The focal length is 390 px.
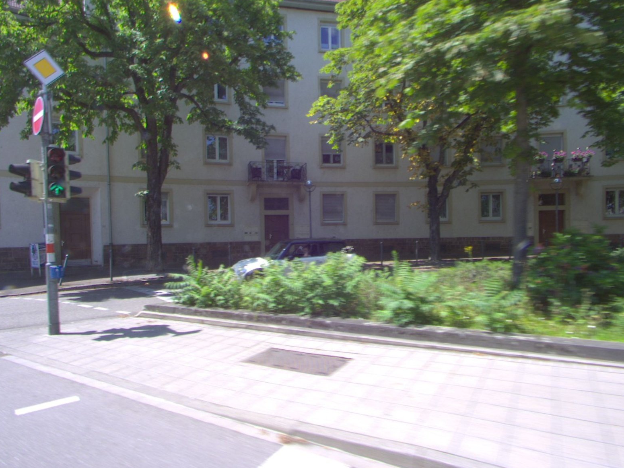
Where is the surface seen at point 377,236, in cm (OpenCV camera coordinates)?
(367, 12, 2226)

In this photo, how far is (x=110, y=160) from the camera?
18.1 meters

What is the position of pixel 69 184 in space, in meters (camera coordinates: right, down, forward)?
(-4.22, -0.83, 6.82)

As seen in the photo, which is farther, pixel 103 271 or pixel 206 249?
pixel 206 249

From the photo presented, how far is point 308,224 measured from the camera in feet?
70.9

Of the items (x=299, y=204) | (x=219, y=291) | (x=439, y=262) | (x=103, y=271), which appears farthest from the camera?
(x=299, y=204)

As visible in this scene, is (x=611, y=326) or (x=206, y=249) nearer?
(x=611, y=326)

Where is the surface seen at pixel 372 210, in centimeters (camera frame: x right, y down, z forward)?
(338, -126, 2224)

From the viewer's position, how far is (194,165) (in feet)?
64.9

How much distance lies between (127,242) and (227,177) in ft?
18.6

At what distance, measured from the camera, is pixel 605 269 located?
5.97 metres

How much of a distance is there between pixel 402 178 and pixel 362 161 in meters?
2.50

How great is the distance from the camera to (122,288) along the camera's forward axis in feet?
40.5

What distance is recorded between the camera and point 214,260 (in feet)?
65.8

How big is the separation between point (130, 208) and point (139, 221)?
68 centimetres

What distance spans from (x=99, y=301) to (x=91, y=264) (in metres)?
9.58

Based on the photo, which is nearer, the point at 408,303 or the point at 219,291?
the point at 408,303

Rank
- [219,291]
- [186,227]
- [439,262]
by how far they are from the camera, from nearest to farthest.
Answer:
[219,291]
[439,262]
[186,227]

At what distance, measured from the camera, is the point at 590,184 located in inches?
850

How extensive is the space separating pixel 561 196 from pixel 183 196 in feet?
67.7

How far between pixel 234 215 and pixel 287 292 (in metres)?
14.3

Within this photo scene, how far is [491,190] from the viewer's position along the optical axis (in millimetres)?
22327

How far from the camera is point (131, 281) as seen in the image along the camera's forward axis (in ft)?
44.5
